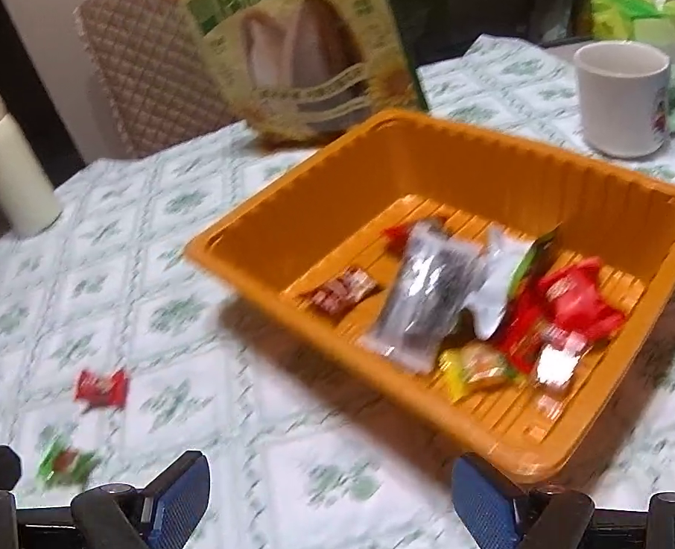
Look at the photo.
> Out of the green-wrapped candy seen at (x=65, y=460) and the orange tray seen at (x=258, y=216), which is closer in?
the green-wrapped candy
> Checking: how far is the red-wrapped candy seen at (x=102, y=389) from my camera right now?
36.0 centimetres
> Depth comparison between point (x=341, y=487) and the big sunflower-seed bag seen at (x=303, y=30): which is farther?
the big sunflower-seed bag seen at (x=303, y=30)
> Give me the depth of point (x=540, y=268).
34.6 centimetres
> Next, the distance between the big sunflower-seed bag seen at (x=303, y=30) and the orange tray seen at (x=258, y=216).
20.5 centimetres
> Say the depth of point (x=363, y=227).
44.3 centimetres
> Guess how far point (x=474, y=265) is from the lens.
33.2 centimetres
